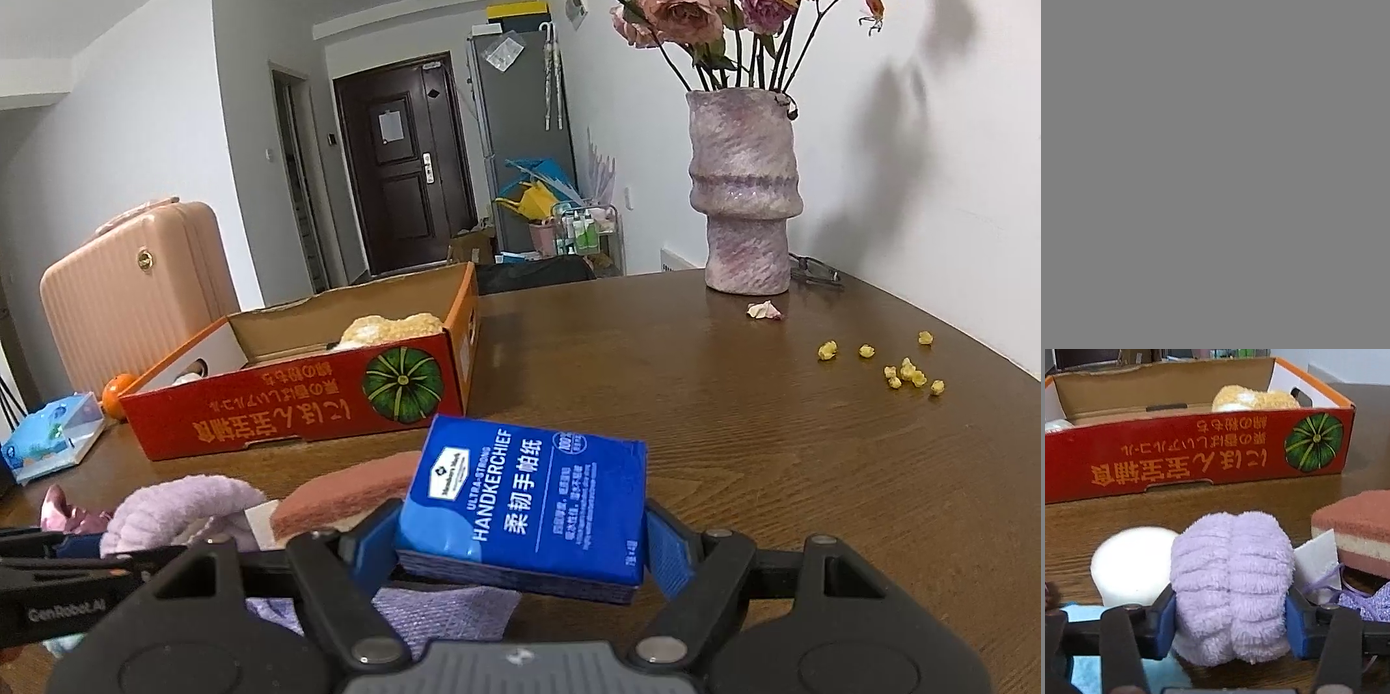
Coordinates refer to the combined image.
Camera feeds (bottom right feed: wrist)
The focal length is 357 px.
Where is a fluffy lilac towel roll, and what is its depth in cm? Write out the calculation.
Position in the image: (1232, 562)
Edge pixels: (1174, 591), (1290, 586)
Size in pixels = √((1290 - 1174)² + (591 - 586)²) = 116 px
Actual size ≈ 4.5 cm
Depth = focal length × actual size / size in pixels = 357 × 4.5 / 116 = 13.8 cm
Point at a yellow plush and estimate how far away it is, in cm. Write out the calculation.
Position in the image: (1253, 398)
Edge pixels: (1213, 399), (1292, 396)
Size in pixels = √((1292 - 1213)² + (399 - 396)²) = 79 px
Actual size ≈ 8.7 cm
Depth = focal length × actual size / size in pixels = 357 × 8.7 / 79 = 39.3 cm
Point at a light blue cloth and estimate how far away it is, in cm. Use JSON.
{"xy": [1087, 672], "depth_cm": 12.9}
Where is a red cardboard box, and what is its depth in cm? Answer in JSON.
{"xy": [1158, 472], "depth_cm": 29.7}
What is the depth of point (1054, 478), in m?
0.277
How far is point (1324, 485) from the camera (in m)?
0.323
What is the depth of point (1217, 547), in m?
0.144
